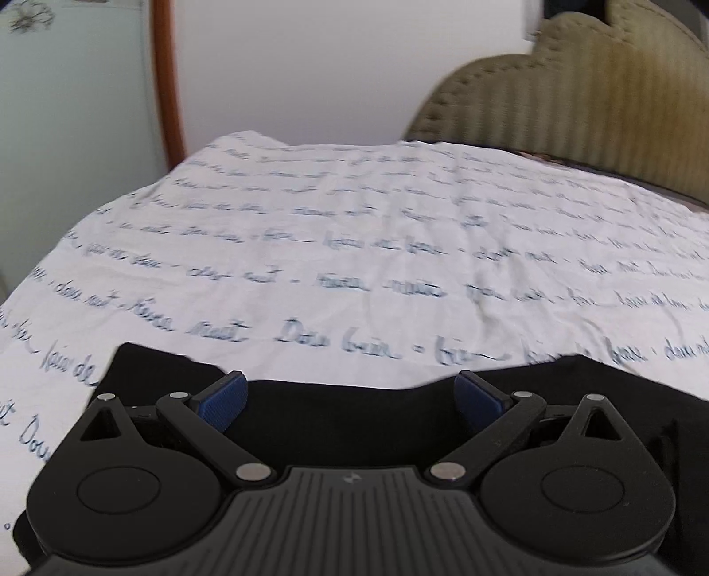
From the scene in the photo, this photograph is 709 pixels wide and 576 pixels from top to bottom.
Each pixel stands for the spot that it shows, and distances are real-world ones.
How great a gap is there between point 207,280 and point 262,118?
915mm

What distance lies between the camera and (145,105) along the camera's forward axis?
79.3 centimetres

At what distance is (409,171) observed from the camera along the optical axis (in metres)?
0.468

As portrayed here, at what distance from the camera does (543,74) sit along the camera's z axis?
28.37 inches

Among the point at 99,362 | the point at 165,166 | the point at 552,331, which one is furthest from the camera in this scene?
the point at 165,166

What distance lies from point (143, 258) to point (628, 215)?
2.246 feet

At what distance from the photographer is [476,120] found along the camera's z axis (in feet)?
2.777

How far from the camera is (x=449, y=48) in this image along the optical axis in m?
0.761

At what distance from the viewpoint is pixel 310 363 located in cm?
19.6

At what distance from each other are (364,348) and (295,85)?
3.248 feet

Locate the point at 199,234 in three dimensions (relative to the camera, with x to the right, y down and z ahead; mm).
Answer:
(-161, -70, 316)

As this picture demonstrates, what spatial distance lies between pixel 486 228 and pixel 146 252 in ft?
1.160

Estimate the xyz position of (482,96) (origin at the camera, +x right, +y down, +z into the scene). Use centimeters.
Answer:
(38.2, -61.0, 80.0)

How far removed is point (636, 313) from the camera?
0.727 ft

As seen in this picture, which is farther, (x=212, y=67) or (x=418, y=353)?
(x=212, y=67)

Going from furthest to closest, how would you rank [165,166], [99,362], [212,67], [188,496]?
1. [165,166]
2. [212,67]
3. [99,362]
4. [188,496]

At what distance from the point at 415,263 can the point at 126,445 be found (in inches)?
9.99

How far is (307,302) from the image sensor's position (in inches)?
9.42

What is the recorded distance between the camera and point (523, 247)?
304 millimetres

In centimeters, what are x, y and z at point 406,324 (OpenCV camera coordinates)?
(3.5, 1.5, 22.3)

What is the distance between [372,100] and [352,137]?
0.137 m

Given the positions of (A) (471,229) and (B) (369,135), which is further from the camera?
(B) (369,135)

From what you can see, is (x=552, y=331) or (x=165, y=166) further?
(x=165, y=166)
